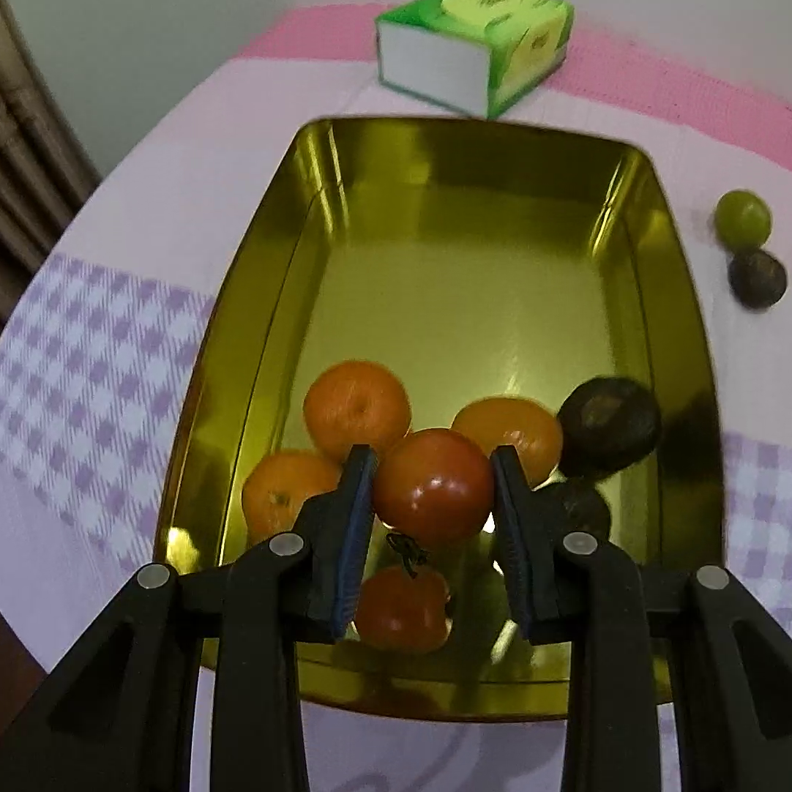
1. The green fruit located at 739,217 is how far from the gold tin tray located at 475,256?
approximately 157 mm
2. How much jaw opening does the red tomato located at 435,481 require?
approximately 29 mm
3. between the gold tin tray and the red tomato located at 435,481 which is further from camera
the gold tin tray
